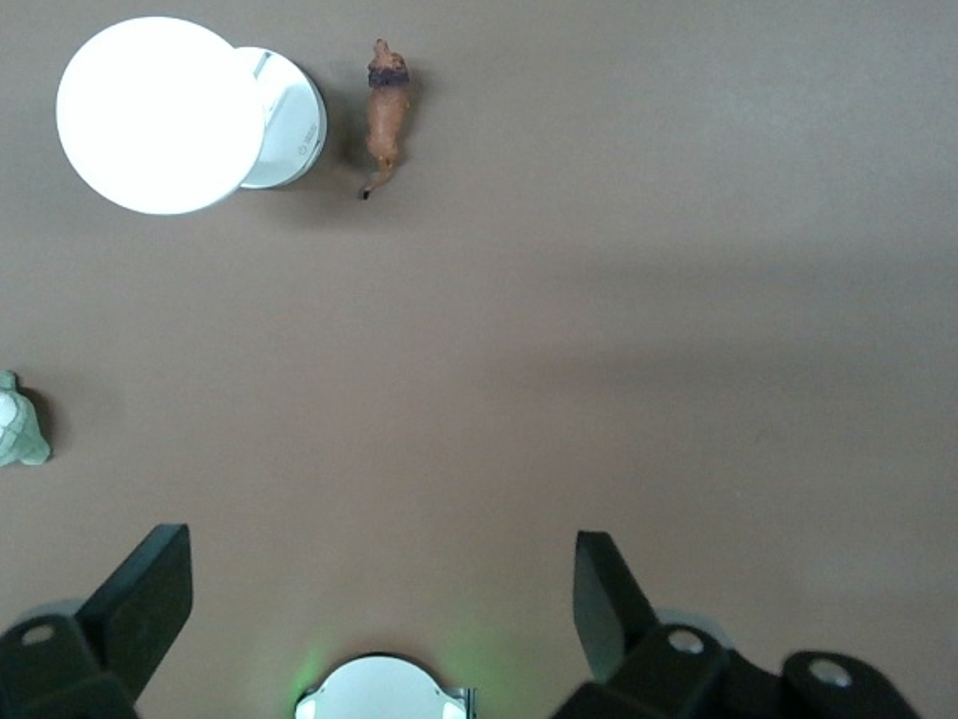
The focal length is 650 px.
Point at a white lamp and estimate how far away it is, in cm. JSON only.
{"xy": [174, 117], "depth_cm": 37.8}
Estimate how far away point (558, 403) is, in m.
0.65
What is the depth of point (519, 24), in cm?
57.1
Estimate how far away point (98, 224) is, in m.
0.61
